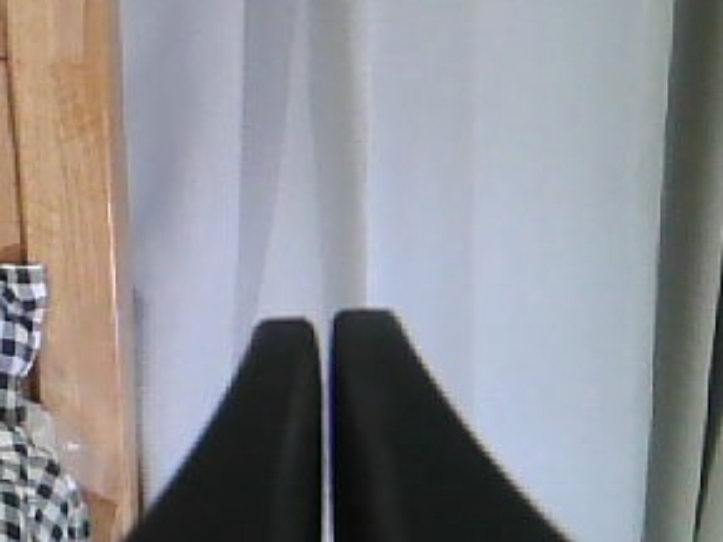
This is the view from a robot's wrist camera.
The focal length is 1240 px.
Measured from the camera, the spot at pixel x=676, y=357 is 111.2 centimeters away.
Measured from the camera, the spot at pixel x=189, y=254 is 94.8 centimeters away.
Measured from the camera, the spot at pixel x=445, y=362 is 98.3 centimeters away.
Measured from the camera, the spot at pixel x=36, y=179 is 79.1 centimeters away.
Measured from the camera, the spot at pixel x=535, y=400 is 99.2 centimeters away.
Measured from the camera, the spot at pixel x=686, y=440 is 116.0 centimeters away.
